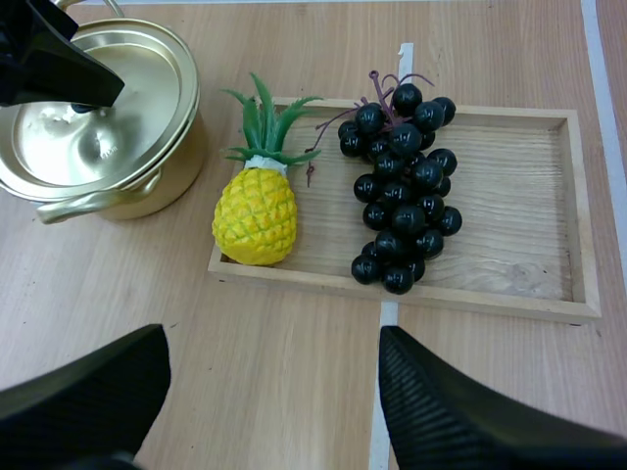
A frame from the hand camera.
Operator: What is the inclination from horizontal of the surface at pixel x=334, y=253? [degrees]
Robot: 1°
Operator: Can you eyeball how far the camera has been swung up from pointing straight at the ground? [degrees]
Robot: 23°
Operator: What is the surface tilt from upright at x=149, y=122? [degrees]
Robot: 86°
